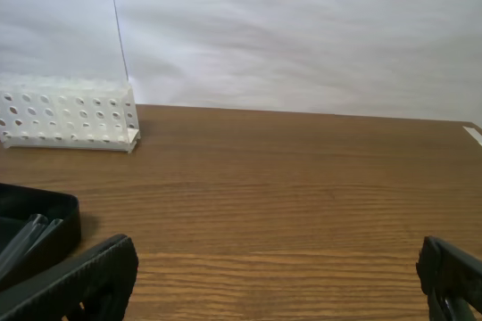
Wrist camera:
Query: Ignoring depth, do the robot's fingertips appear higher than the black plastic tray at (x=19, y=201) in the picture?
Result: no
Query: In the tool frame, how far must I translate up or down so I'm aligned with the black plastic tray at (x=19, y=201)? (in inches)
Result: down: 4.4 in
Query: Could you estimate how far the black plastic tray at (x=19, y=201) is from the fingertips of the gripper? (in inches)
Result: 13.9 in
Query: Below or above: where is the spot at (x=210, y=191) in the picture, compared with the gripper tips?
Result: above
